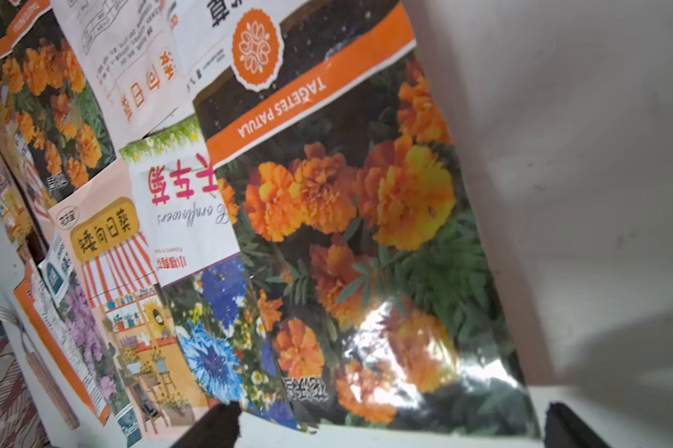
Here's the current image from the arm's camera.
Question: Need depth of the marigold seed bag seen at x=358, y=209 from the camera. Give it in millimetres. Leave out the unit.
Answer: 115

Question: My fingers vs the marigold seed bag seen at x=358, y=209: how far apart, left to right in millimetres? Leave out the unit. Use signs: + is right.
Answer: -10

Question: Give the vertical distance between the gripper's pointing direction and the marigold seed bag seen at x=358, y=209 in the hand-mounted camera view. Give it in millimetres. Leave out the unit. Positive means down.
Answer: -38

